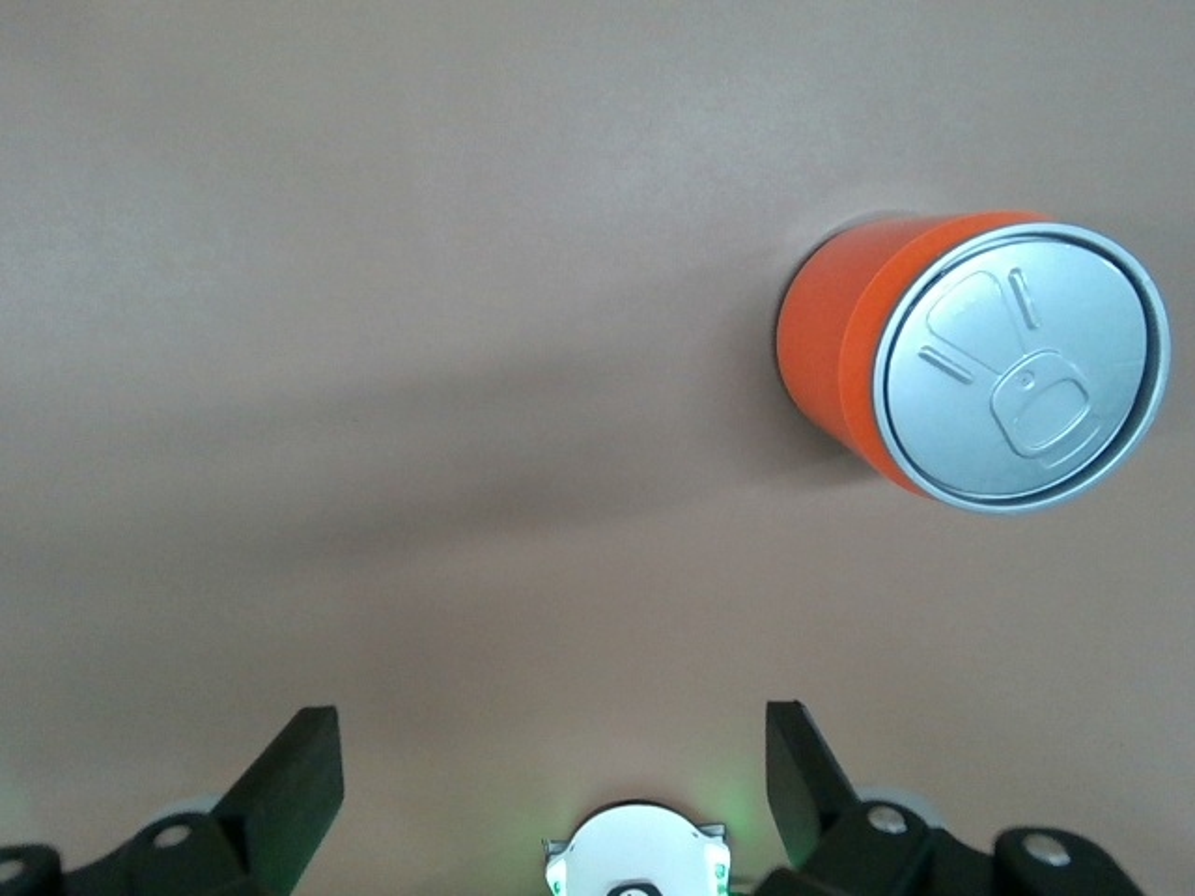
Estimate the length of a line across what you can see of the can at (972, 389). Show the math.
Physical size ≈ 16.8 cm
Edge pixels: (972, 213), (972, 508)
Apparent size = 508 − 213 = 295 px
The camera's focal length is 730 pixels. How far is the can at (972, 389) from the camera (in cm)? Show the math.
Distance = focal length × physical size / apparent size = 730 × 16.8 / 295 = 41.6 cm
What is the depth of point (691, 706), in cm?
70.1
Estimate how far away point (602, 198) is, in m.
0.572
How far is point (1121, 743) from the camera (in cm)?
70.6
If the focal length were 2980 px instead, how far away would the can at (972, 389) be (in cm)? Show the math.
Distance = focal length × physical size / apparent size = 2980 × 16.8 / 295 = 169.7 cm
